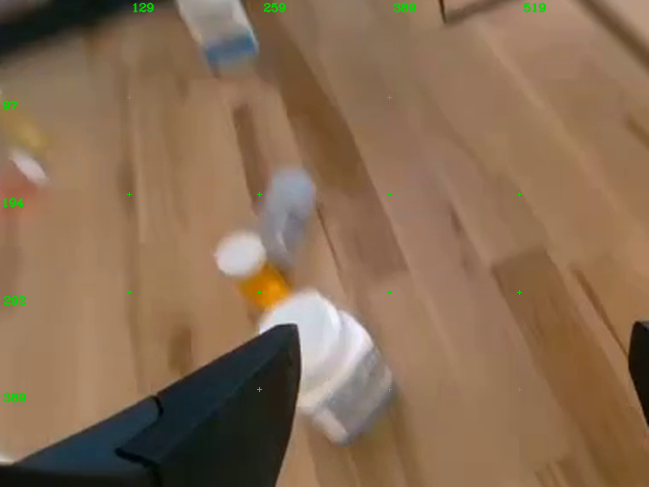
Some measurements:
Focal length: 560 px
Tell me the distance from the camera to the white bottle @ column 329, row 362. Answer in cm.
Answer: 24.2 centimetres
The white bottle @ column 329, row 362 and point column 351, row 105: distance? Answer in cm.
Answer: 26.8 centimetres
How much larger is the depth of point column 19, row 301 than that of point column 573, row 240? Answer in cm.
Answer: 11.2 centimetres
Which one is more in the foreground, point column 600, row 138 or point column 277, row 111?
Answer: point column 600, row 138
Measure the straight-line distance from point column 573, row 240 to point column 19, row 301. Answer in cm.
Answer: 38.8 centimetres
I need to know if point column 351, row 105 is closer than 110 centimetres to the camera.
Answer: yep
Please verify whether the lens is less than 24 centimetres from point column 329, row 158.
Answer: nope
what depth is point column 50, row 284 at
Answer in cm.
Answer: 43.6 centimetres
